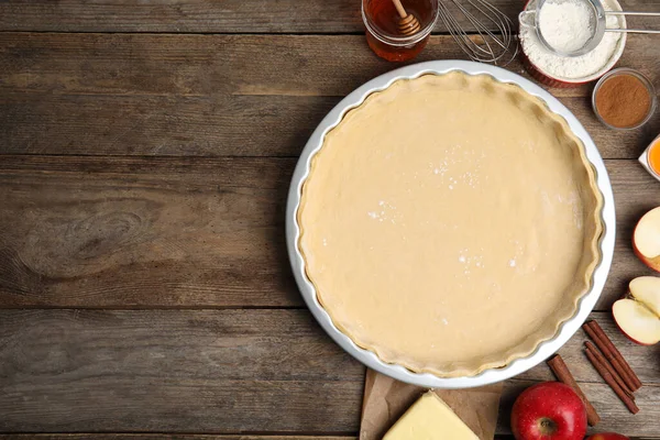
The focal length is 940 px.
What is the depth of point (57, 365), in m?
0.906
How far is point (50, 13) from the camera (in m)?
0.917
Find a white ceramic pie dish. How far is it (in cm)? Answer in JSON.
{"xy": [369, 354], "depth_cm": 84.1}
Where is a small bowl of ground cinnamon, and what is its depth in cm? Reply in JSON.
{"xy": [624, 99], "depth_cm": 88.9}
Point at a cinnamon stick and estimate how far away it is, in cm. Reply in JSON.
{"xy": [613, 354], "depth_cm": 88.7}
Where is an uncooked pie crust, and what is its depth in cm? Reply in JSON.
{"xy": [450, 224], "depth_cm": 85.4}
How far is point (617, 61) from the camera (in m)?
0.901
